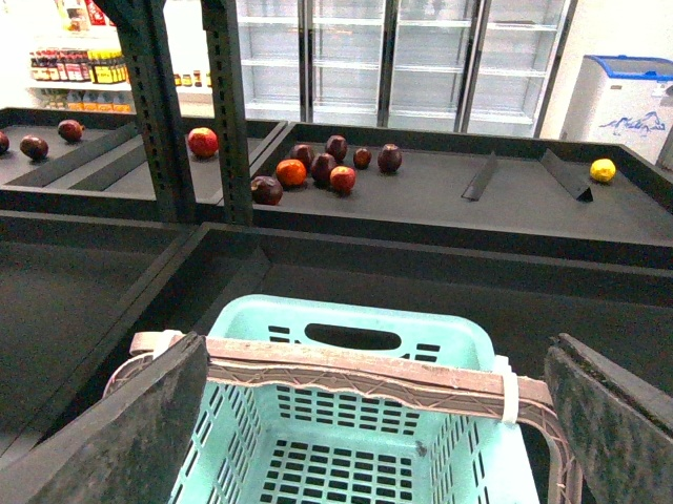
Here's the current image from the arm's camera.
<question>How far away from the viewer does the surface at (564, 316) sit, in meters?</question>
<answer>The depth is 0.779 meters.</answer>
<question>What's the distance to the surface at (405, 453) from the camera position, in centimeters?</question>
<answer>52.7 centimeters, roughly.</answer>
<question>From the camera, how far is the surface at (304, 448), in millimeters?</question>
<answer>It's roughly 535 millimeters from the lens.</answer>
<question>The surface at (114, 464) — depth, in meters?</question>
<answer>Approximately 0.067 meters.</answer>
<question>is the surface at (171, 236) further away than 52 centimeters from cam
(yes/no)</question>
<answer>yes</answer>
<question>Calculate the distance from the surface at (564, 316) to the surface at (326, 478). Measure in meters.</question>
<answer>Roughly 0.541 meters in a straight line.</answer>
